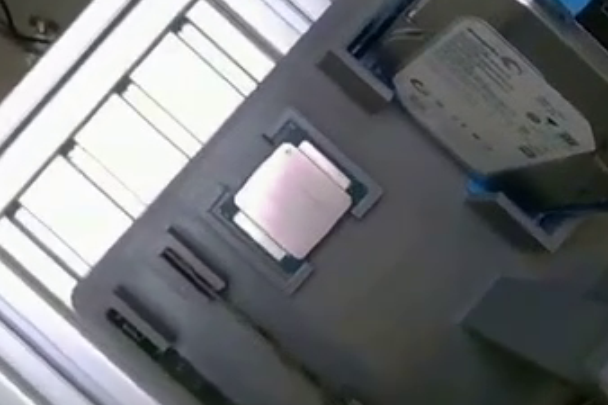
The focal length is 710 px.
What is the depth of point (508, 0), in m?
0.190
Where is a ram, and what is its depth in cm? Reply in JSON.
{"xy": [205, 377], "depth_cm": 33.2}
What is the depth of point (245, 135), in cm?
33.1
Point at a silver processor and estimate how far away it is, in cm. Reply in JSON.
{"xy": [286, 202], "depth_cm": 31.7}
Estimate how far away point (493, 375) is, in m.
0.329
